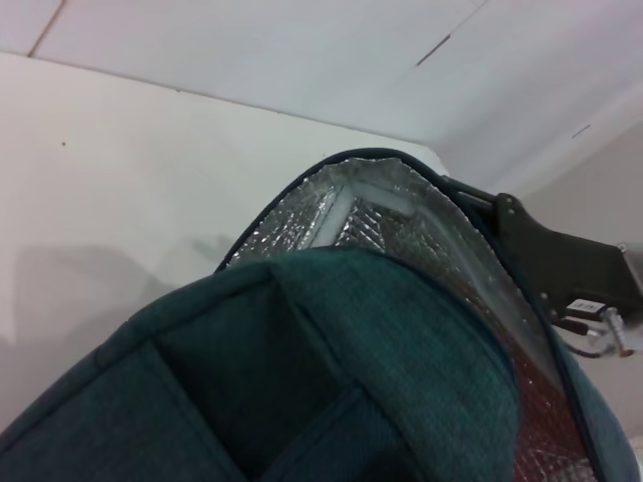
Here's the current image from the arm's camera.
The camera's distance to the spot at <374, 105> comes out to 0.669 m.
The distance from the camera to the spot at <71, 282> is 0.304 m.
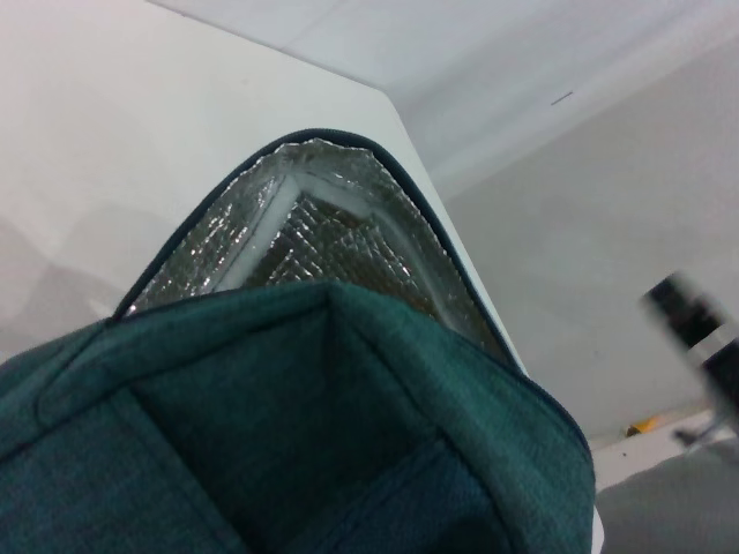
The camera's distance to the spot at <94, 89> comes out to 0.404 m.
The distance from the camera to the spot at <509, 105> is 1.122 m.
